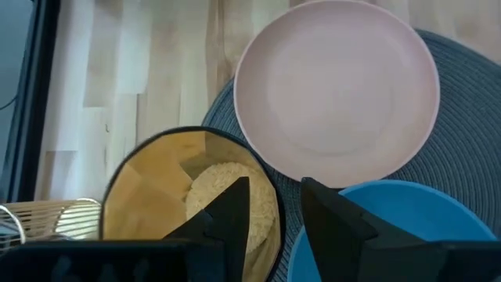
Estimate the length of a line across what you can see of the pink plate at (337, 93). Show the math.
True span ≈ 20.1 cm
Edge pixels: (234, 94), (439, 94)
Apparent span = 439 - 234 = 205 px
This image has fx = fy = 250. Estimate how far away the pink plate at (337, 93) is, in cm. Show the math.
Depth = focal length × true span / apparent span = 250 × 20.1 / 205 = 24.5 cm
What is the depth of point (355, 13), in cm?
26.9
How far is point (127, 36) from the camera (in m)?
0.333
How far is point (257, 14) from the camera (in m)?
0.310
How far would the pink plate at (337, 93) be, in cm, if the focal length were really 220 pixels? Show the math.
Depth = focal length × true span / apparent span = 220 × 20.1 / 205 = 21.6 cm
